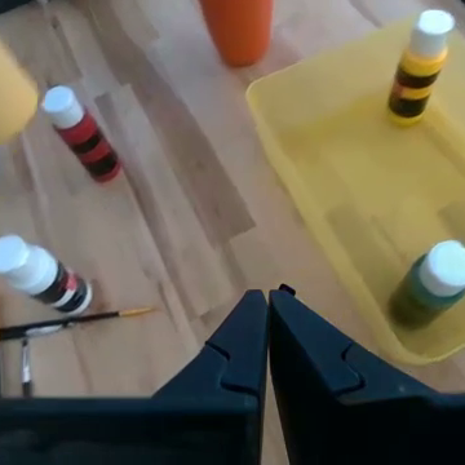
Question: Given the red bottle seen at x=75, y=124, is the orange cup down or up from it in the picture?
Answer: Up

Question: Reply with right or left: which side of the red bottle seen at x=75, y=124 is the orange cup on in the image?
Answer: Right

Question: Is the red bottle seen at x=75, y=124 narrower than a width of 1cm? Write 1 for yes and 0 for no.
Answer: 0

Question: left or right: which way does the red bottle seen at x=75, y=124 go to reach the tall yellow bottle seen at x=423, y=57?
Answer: Right

